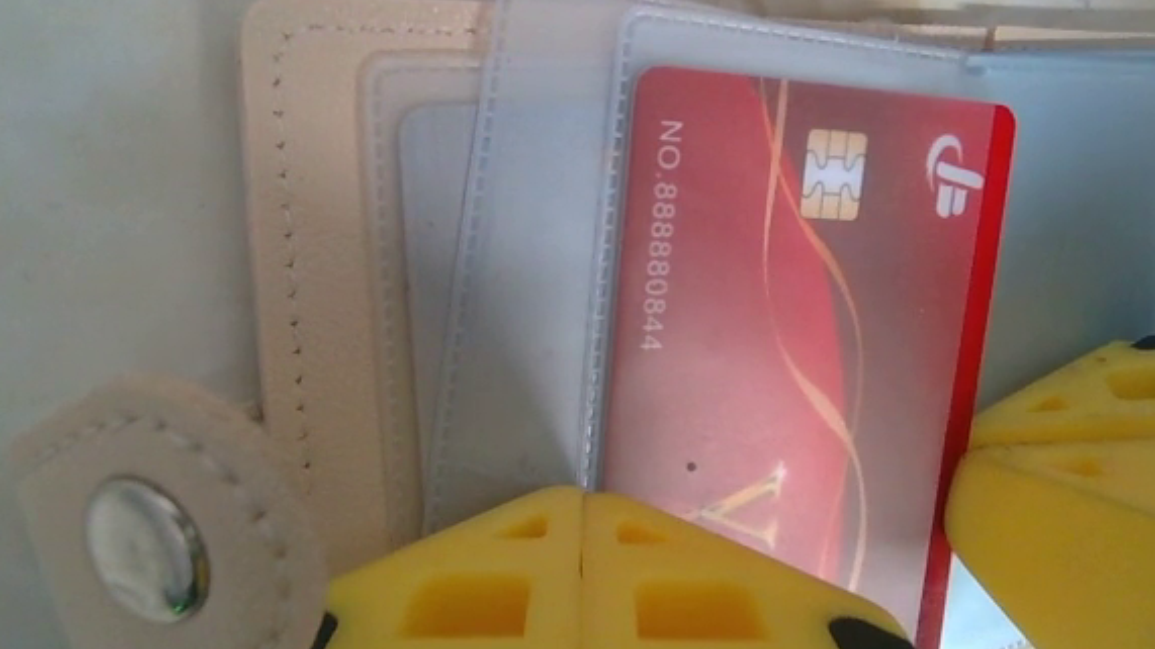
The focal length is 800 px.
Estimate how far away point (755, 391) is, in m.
0.099
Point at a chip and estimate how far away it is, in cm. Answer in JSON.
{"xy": [830, 174], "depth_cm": 9.8}
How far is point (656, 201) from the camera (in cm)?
9.2
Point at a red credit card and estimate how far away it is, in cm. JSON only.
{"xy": [812, 336], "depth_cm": 10.0}
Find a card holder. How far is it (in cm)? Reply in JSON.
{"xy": [316, 215], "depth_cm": 8.1}
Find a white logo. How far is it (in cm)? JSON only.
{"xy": [947, 174], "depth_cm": 10.3}
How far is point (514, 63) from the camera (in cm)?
8.7
